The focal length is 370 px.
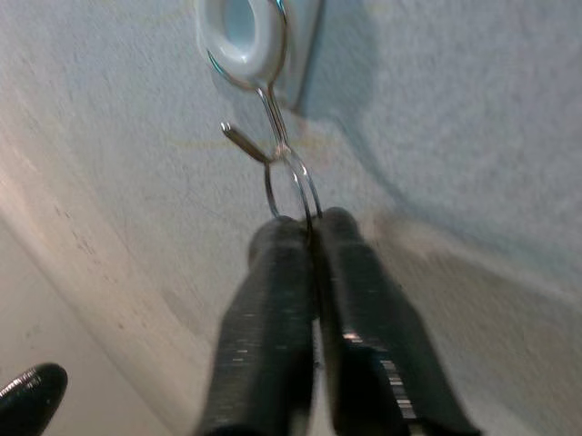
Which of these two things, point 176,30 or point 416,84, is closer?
point 416,84

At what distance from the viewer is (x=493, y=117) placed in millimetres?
78

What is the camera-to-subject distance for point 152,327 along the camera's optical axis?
1.440ft

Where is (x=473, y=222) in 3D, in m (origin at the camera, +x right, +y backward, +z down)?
(0.047, -0.093, 0.002)

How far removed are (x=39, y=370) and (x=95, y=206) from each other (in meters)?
0.186

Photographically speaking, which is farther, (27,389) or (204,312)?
(204,312)

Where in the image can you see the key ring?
(293,190)

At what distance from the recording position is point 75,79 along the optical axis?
0.209m

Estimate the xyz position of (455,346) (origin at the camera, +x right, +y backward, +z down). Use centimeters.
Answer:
(5.3, -11.9, 4.3)

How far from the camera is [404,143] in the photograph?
0.096 meters

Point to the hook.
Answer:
(275, 120)

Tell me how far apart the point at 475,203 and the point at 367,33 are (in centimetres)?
4.8

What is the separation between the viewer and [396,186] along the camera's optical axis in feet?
0.343

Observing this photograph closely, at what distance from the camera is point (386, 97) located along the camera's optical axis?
9.3cm

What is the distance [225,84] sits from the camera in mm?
128

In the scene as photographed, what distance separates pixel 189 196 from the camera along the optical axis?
0.190m

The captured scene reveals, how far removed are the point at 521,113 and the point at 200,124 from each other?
11.4cm
